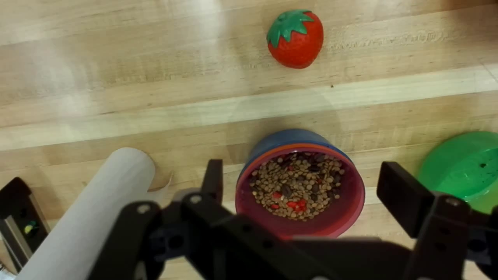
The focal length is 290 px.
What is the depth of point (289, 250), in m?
0.079
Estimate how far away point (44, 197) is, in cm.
34.7
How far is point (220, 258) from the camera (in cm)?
9.5
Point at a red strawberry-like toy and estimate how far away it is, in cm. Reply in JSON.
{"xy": [297, 41], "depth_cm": 21.0}
